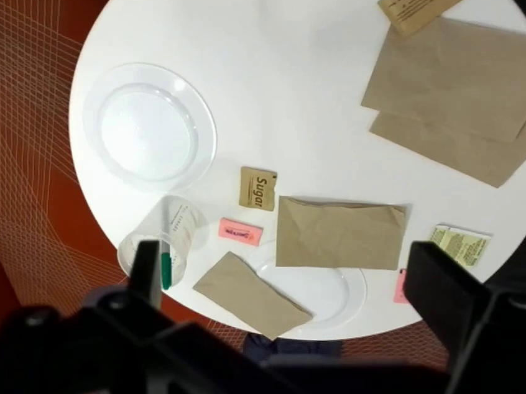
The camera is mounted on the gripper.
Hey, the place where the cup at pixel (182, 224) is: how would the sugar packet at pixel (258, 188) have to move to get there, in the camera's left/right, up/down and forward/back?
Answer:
Left by 104 millimeters, down by 50 millimeters and forward by 36 millimeters.
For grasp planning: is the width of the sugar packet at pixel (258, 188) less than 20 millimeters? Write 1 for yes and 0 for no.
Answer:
0
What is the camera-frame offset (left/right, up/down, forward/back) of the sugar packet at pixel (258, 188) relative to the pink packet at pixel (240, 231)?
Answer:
Right by 20 millimeters, up by 61 millimeters and back by 49 millimeters.
